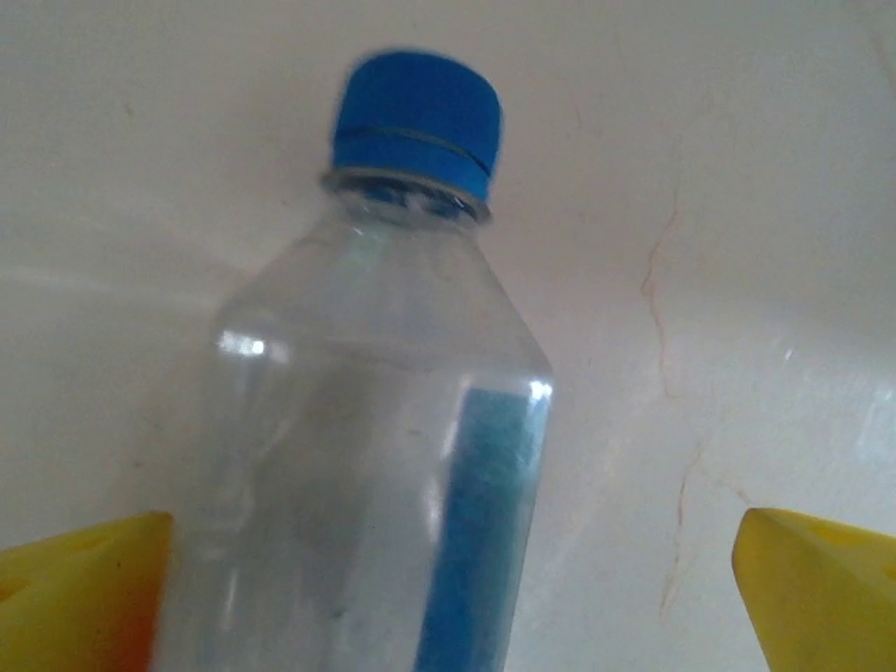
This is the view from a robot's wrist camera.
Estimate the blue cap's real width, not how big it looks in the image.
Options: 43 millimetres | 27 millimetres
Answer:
27 millimetres
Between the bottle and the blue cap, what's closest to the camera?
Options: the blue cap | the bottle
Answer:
the blue cap
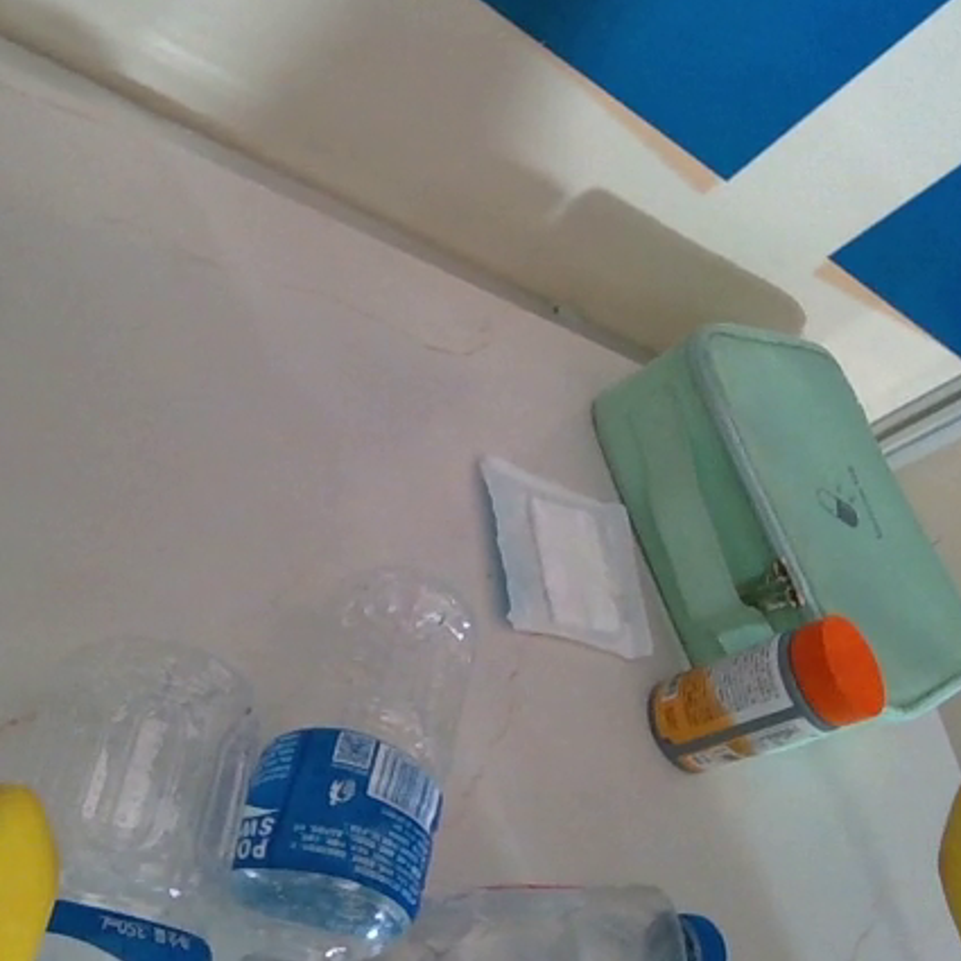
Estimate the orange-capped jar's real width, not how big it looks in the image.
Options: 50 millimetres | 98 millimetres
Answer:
50 millimetres
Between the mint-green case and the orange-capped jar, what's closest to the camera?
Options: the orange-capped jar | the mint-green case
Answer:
the orange-capped jar
